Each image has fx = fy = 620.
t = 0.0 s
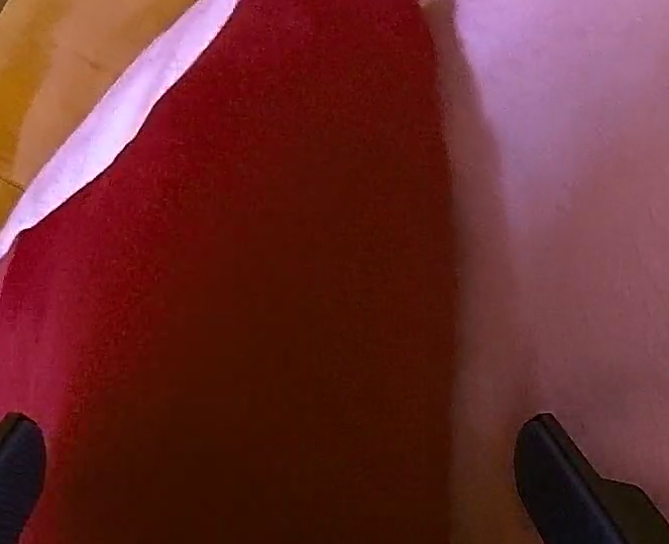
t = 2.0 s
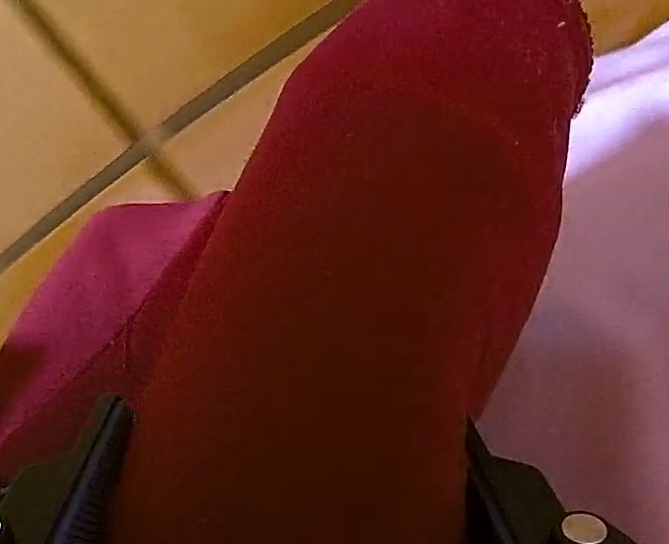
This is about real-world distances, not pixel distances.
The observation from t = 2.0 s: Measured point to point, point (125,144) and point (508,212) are 60.1 cm apart.
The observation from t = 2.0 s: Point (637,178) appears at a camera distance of 27.4 cm.
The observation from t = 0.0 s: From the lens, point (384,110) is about 15.6 cm away.
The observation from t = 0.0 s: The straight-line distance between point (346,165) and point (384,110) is 2.1 cm.
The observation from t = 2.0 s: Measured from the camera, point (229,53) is 55.3 cm away.
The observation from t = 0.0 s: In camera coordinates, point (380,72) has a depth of 16.2 cm.
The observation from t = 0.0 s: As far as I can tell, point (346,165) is 14.6 cm from the camera.
